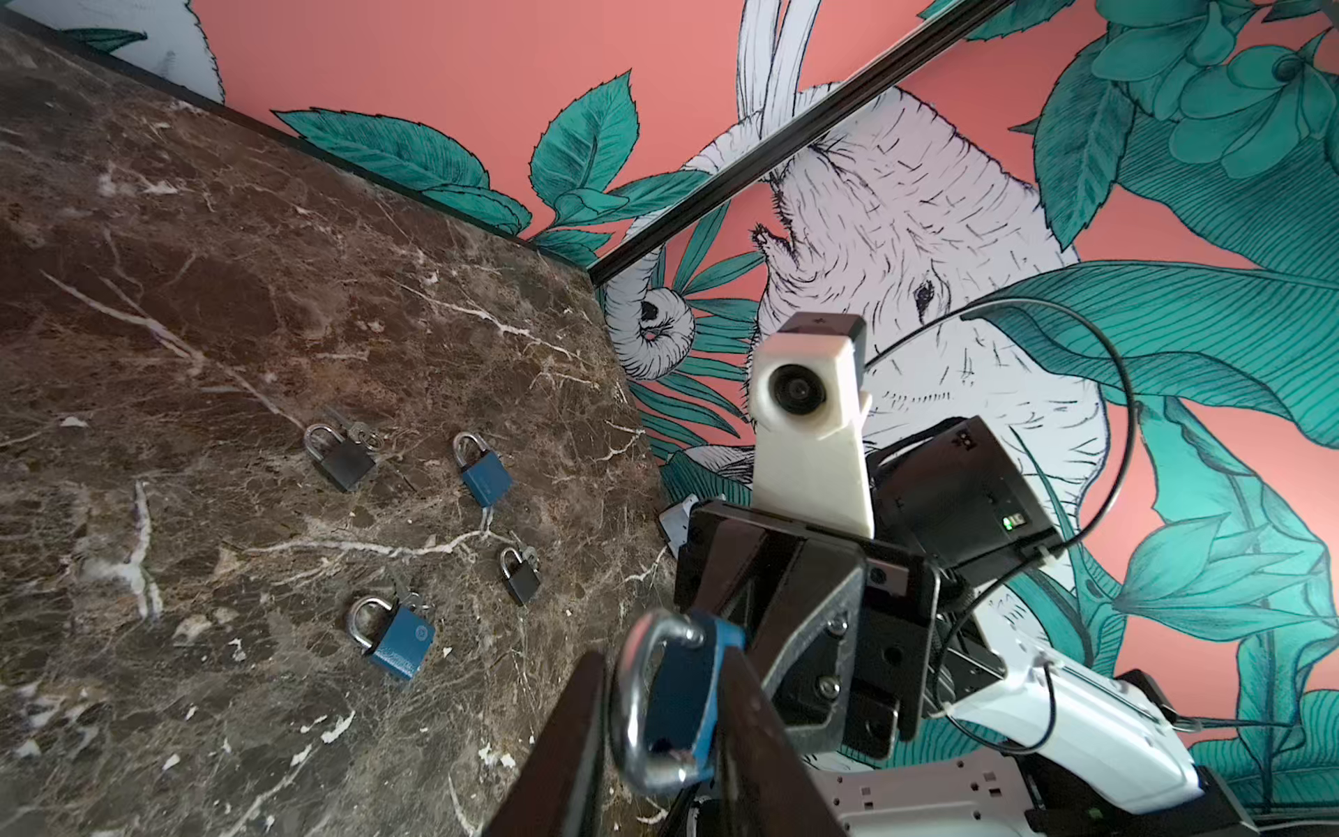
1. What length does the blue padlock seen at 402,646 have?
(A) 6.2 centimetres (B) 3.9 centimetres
A
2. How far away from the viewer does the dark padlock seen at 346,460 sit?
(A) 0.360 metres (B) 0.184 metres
A
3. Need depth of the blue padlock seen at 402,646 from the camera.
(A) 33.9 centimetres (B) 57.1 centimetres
A
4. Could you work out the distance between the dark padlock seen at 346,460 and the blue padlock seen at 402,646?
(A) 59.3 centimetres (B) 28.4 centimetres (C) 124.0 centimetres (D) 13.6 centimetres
D
